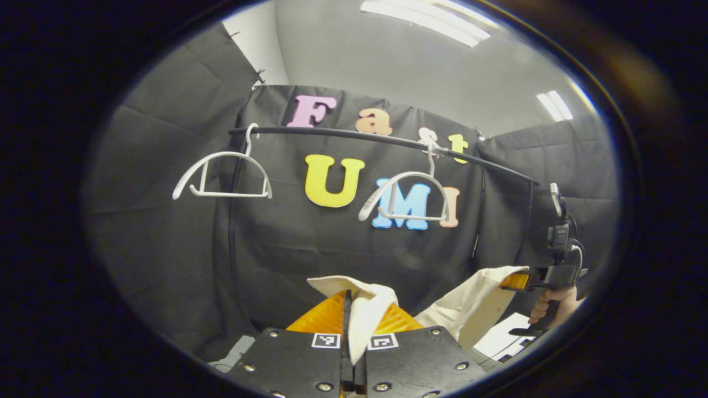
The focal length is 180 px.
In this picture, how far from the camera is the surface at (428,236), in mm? The camera is 1127mm from the surface at (428,236).
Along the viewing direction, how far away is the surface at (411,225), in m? Maybe 1.090m.
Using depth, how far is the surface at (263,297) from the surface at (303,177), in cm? About 92.4cm apart.
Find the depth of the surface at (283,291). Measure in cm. It's roughly 91.4cm from the lens.
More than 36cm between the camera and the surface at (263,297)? Yes
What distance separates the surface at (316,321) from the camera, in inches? Its depth is about 3.6in.
